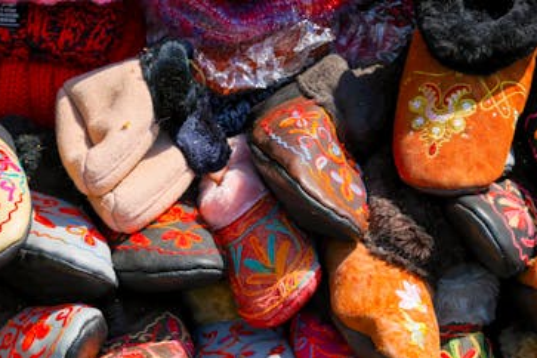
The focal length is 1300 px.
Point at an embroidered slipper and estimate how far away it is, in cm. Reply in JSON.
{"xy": [258, 243], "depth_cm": 114.6}
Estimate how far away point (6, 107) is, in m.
1.188
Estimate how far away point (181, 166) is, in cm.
114.6
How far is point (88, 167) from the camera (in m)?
1.095
